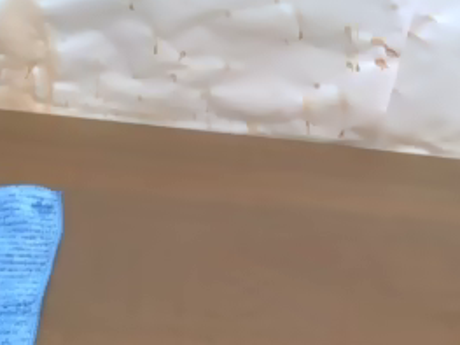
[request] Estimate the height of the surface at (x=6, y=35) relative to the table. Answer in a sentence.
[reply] Its height is 7.0 cm.
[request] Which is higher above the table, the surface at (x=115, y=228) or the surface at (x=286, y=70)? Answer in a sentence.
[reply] The surface at (x=286, y=70) is higher.
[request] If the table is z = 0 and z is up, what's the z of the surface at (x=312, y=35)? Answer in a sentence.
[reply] It's 10.7 cm up.
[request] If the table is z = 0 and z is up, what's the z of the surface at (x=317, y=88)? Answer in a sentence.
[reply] Its height is 5.6 cm.
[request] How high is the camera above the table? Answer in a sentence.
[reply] It's 24.5 cm up.
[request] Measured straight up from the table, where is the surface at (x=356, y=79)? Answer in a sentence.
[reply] It's 7.1 cm up.
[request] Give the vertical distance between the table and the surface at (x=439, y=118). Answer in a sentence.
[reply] Its height is 4.1 cm.
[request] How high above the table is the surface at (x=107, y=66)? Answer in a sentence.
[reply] Its height is 5.2 cm.
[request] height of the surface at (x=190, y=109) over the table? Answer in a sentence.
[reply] It's 1.8 cm up.
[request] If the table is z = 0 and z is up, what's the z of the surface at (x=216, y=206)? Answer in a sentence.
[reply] It's 0.0 cm up.
